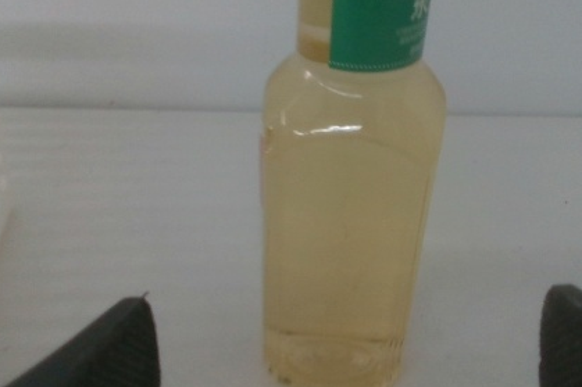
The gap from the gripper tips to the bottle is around 0.077 meters.
